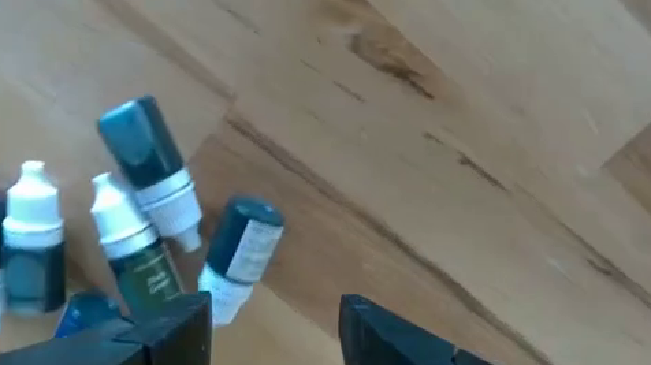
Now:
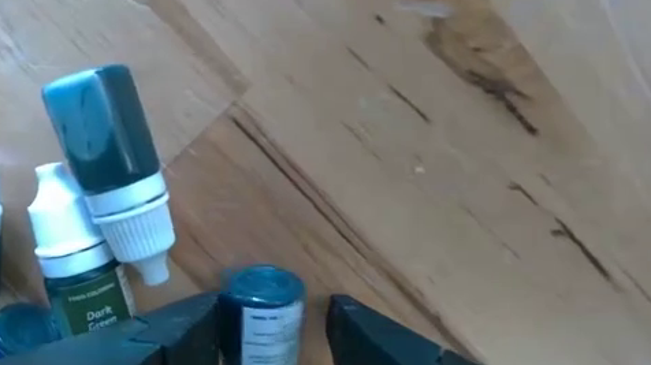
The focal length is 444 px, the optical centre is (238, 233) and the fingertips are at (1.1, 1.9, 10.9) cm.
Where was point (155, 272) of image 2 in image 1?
[191, 241]
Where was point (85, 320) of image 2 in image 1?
[147, 285]
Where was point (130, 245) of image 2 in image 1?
[173, 222]
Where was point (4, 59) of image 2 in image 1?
[52, 106]
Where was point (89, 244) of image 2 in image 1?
[142, 227]
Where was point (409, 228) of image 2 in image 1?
[365, 176]
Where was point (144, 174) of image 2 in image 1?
[175, 169]
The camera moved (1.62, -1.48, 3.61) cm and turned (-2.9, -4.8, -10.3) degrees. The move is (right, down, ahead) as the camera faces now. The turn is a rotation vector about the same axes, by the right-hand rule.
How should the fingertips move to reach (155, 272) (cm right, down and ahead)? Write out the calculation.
Match in image 1: (191, 241)
Lens distortion: small
With the camera's turn undone = (191, 241) rotated by (2.9, 4.8, 10.3) degrees = (229, 213)
Parallax in x = 229 - 155 = 74 px
Pixels from centre = 229 - 238 = -9 px
Depth = (focal length * move right - pixels from centre * move ahead) / parallax = (444 * 1.62 - (-9) * 3.61) / 74 = (719.28 - (-32.49)) / 74 = 751.77 / 74 = 10.2 cm
Right of the camera = (x - centre x) * depth / focal length = (155 - 238) * 10.2 / 444 = -1.9 cm
Down from the camera = (y - centre y) * depth / focal length = (272 - 233) * 10.2 / 444 = 0.9 cm
Offset = (right, down, depth) - fingertips = (-1.9, 0.9, 10.2) - (1.1, 1.9, 10.9) = (-3.0, -1.0, -0.7) cm
Between the fingers? maybe
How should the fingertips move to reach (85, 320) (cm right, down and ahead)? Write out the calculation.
Match in image 1: (147, 285)
Lens distortion: small
With the camera's turn undone = (147, 285) rotated by (2.9, 4.8, 10.3) degrees = (180, 248)
Parallax in x = 180 - 85 = 95 px
Pixels from centre = 180 - 238 = -58 px
Depth = (focal length * move right - pixels from centre * move ahead) / parallax = (444 * 1.62 - (-58) * 3.61) / 95 = (719.28 - (-209.38)) / 95 = 928.66 / 95 = 9.8 cm
Right of the camera = (x - centre x) * depth / focal length = (85 - 238) * 9.8 / 444 = -3.4 cm
Down from the camera = (y - centre y) * depth / focal length = (320 - 233) * 9.8 / 444 = 1.9 cm
Offset = (right, down, depth) - fingertips = (-3.4, 1.9, 9.8) - (1.1, 1.9, 10.9) = (-4.5, 0.0, -1.1) cm
Between the fingers? maybe
